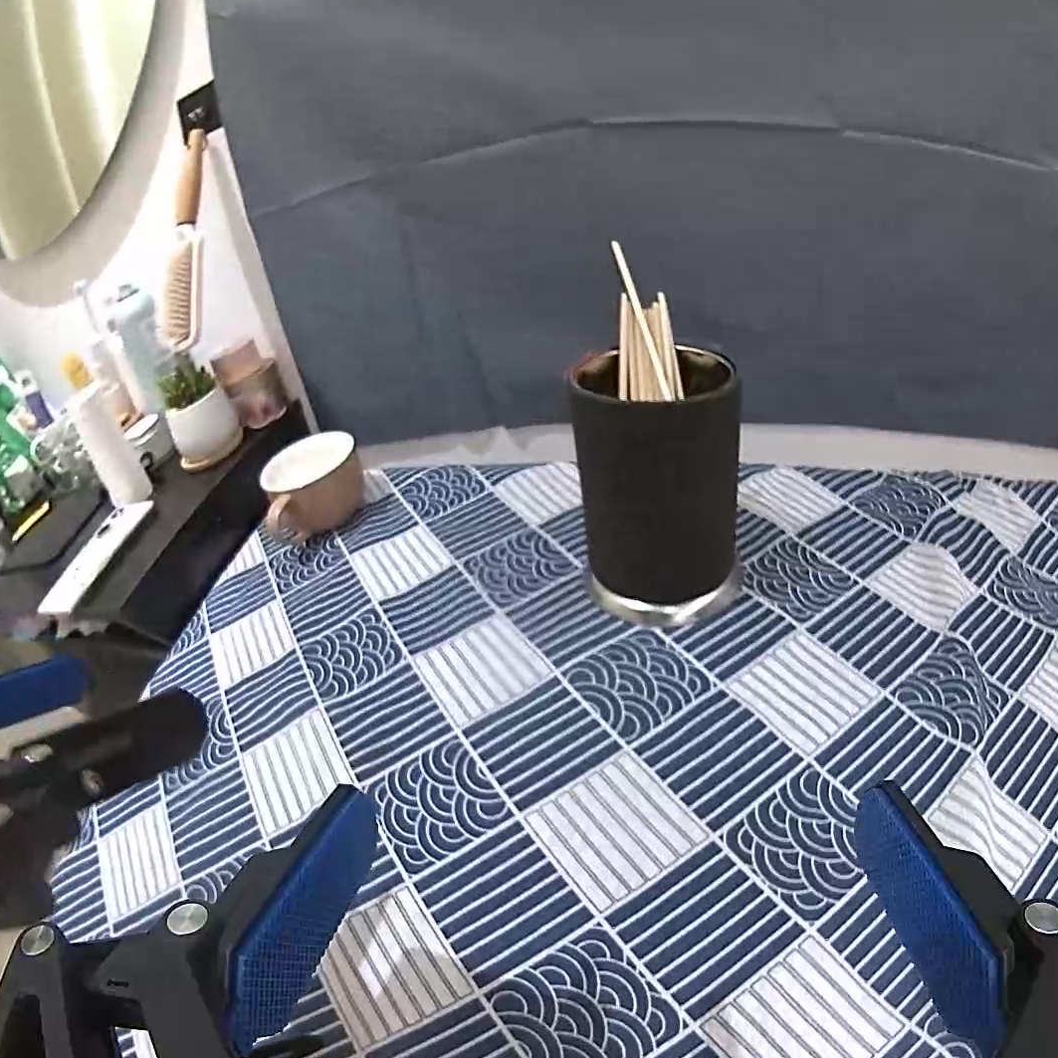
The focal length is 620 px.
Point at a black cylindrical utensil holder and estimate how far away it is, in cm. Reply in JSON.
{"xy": [656, 468], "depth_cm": 34.6}
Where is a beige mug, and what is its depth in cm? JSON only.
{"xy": [313, 481], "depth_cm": 49.3}
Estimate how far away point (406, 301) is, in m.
0.54
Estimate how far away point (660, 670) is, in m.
0.40
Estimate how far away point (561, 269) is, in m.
0.50
